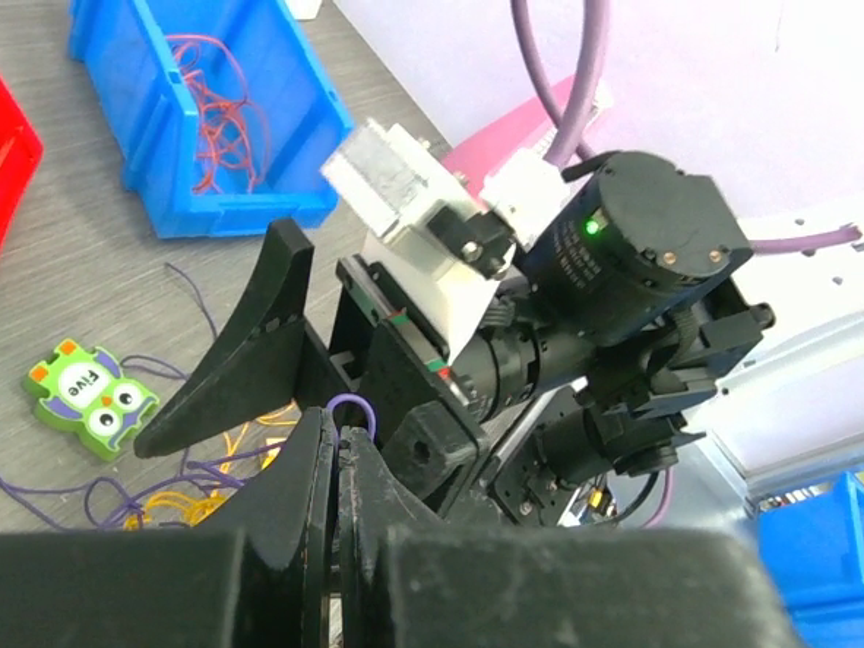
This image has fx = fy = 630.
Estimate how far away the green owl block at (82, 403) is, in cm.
37.9
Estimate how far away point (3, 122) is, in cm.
40.5
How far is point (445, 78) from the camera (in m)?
0.83
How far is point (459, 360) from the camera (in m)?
0.24
